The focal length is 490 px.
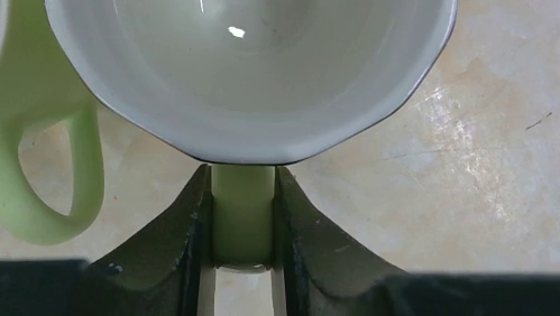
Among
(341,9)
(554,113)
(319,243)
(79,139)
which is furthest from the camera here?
(554,113)

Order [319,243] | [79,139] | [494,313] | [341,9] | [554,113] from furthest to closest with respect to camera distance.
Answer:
[554,113] > [79,139] > [341,9] > [319,243] > [494,313]

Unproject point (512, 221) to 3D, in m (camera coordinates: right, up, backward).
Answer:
(0.097, -0.026, -0.213)

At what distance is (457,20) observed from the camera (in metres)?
0.20

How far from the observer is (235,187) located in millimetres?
119

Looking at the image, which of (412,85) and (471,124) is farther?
(471,124)

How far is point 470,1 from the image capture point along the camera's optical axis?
8.00 inches

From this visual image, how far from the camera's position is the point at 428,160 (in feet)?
0.69

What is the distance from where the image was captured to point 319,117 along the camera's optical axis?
9.6 centimetres

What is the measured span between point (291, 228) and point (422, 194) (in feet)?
0.42

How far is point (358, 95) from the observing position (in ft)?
0.31

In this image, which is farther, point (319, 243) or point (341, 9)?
point (341, 9)

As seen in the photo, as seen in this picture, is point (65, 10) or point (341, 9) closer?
point (65, 10)

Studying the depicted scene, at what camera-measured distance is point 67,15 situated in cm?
9.1

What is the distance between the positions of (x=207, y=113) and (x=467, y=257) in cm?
15.8

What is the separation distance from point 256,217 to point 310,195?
0.10 m

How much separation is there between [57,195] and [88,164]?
2.20 inches

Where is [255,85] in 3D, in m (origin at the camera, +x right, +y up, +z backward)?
(-0.006, 0.016, -0.108)

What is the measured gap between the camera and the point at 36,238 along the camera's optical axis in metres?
0.13

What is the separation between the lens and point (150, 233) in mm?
92

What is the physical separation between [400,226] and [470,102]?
0.06 metres

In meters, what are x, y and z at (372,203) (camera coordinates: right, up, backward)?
(0.039, -0.019, -0.213)

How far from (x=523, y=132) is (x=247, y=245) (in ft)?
0.47
